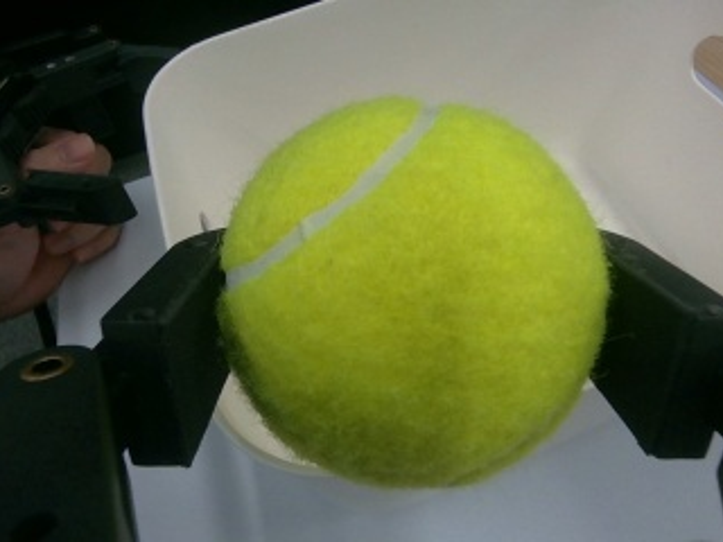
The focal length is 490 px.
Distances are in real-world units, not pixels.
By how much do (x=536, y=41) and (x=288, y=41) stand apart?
0.139m

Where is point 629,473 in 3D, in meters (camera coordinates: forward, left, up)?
(0.236, -0.130, -0.098)

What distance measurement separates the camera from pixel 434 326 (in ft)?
0.226

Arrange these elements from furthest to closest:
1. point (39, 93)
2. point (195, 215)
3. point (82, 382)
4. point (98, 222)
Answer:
point (39, 93) > point (98, 222) > point (195, 215) > point (82, 382)

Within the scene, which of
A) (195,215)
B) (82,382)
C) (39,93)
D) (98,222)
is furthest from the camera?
(39,93)

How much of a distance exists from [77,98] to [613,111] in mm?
313

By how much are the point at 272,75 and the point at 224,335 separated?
0.175 metres

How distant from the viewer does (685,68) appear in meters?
0.257

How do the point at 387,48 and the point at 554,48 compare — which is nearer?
the point at 387,48

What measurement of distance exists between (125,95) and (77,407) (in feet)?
0.915

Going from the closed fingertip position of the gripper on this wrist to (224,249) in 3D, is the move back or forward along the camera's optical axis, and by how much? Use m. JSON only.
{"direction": "back", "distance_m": 0.026}

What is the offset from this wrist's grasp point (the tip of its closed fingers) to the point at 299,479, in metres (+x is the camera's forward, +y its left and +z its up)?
(0.136, 0.041, -0.099)

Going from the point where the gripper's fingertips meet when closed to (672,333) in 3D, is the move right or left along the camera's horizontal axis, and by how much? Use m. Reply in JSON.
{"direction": "right", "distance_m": 0.037}

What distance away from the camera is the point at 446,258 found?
69mm

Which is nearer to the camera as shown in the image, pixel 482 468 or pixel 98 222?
pixel 482 468

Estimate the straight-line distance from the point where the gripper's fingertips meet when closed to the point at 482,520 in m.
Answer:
0.170

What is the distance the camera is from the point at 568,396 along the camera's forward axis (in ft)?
0.253

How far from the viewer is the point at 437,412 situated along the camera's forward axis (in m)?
0.071

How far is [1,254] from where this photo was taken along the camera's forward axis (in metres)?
0.265

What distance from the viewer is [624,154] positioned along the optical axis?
0.994 feet

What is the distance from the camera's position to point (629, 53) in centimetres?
27.6

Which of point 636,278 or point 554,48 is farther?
point 554,48

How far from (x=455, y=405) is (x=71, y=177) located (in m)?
0.204

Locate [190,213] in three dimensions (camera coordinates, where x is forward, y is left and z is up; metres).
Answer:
(0.191, 0.066, 0.022)

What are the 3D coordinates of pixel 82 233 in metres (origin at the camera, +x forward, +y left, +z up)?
(0.306, 0.174, 0.023)

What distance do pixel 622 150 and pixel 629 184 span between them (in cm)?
2.2

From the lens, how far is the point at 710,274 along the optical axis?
0.266 meters
